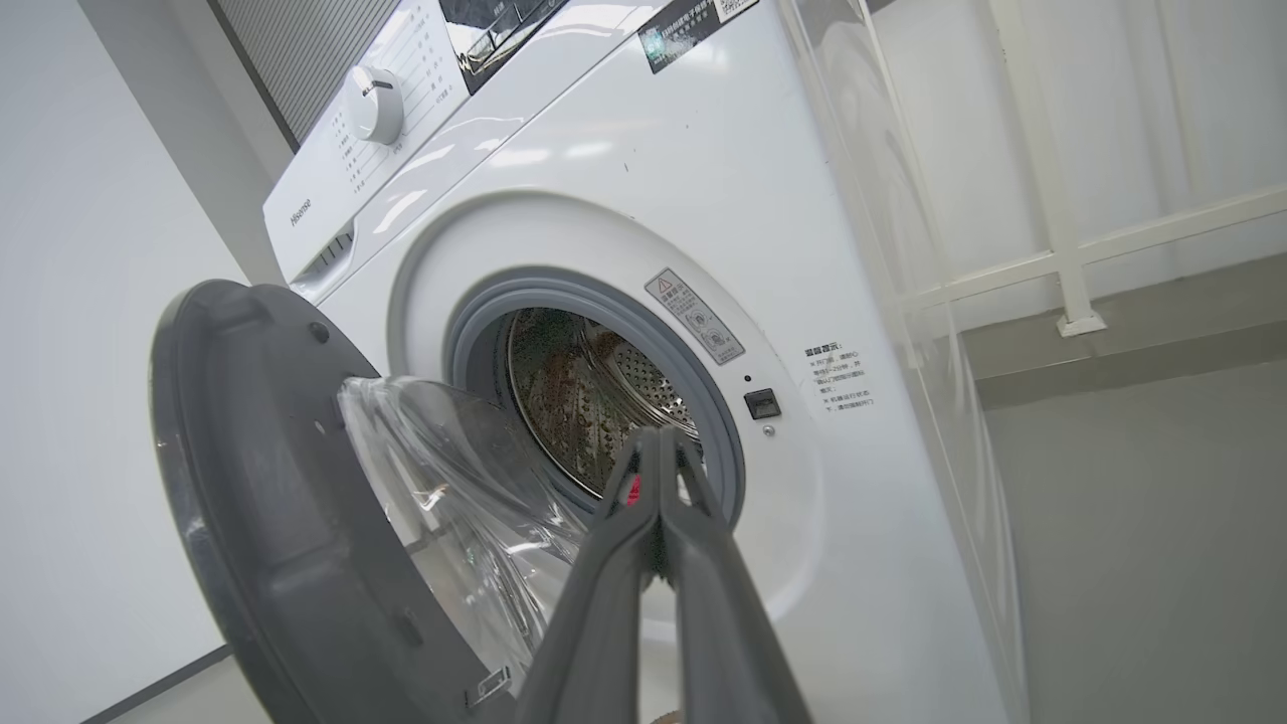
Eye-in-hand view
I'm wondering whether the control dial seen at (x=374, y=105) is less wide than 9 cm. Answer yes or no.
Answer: yes
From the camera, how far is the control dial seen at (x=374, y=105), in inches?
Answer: Looks like 14.2 in.
